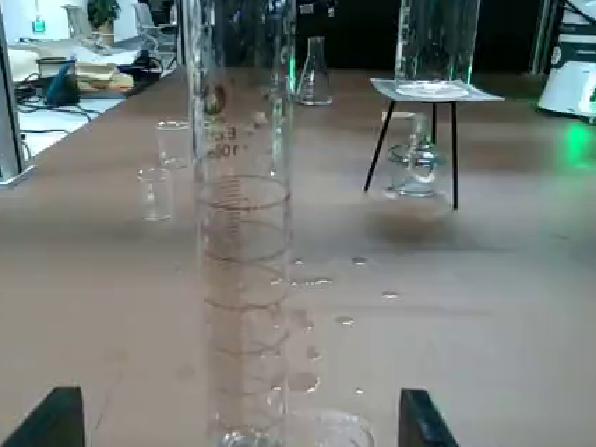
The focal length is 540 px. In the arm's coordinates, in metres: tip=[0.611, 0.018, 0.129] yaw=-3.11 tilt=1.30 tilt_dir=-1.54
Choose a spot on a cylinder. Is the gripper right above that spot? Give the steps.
Cylinder: at (240, 64)
Going straight down, the gripper lands: below the picture
Offset right in the picture ≈ 0.001 m
Offset up in the picture ≈ 0.029 m
Picture right, in the arm's axes = (cos(yaw), sin(yaw)) = (cos(-3.11), sin(-3.11)) = (-1.000, -0.032)
Picture up, in the arm's axes = (-sin(yaw), cos(yaw)) = (0.032, -1.000)
Move = offset right × picture right + offset up × picture up = 0.001 × (-1.000, -0.032) + 0.029 × (0.032, -1.000) = (0.000, -0.029) m
Target = tip + move = (0.611, 0.018) + (0.000, -0.029) = (0.611, -0.011) m
Distance to move = √(0.000² + (-0.029)²) = 0.029 m
Lined up (within 0.02 m)? 0.029 ≥ 0.02, so no
